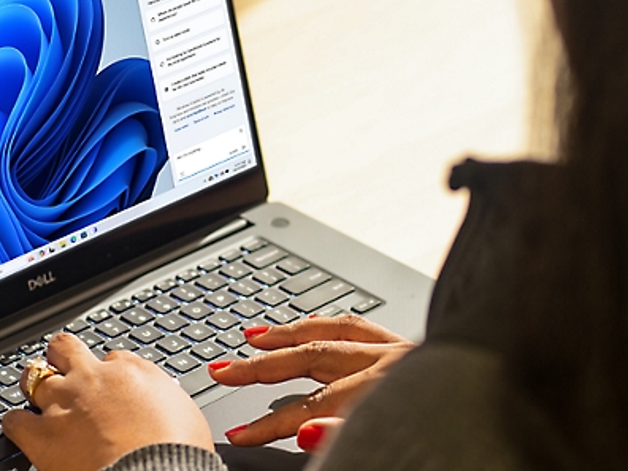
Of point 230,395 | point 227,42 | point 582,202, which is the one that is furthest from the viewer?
point 227,42

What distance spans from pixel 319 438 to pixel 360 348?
0.31 feet

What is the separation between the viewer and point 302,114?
1.37 metres

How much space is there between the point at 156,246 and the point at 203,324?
0.11 m

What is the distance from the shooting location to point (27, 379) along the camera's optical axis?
902 mm

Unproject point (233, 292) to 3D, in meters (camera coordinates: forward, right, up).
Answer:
(1.05, -0.06, -0.05)

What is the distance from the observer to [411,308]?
1037 millimetres

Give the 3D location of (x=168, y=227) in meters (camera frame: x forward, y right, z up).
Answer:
(1.09, -0.12, 0.01)

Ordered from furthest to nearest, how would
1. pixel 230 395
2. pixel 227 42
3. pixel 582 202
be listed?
pixel 227 42
pixel 230 395
pixel 582 202

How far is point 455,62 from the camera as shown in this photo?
1462mm

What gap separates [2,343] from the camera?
3.23ft

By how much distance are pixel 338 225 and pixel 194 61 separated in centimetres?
21

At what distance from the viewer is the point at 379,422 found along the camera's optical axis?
530 millimetres

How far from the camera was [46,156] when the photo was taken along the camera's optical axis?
1.00 metres

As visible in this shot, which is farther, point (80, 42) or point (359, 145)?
point (359, 145)

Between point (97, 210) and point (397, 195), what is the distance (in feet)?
1.02

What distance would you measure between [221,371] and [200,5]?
0.32m

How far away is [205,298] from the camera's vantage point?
1041 millimetres

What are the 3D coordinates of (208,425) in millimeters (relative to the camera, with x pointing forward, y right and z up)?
(877, -70, -126)

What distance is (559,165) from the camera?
489 millimetres

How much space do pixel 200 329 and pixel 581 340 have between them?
0.55m

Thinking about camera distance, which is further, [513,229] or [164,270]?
[164,270]
